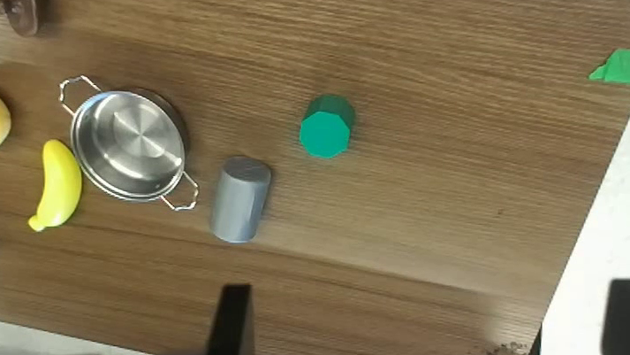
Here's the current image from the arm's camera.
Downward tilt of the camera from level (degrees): 62
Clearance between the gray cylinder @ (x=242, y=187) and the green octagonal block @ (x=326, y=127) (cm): 5
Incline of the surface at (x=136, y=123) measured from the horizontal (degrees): 3
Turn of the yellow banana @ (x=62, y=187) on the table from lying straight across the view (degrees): 71
